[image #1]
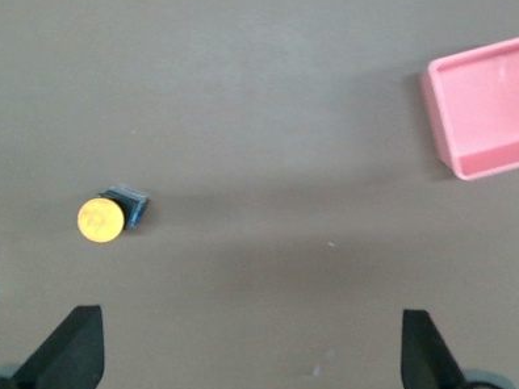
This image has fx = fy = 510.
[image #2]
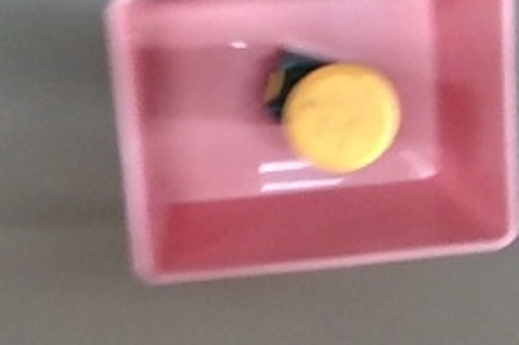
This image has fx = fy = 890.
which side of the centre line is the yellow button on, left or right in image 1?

Left.

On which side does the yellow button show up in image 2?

Right.

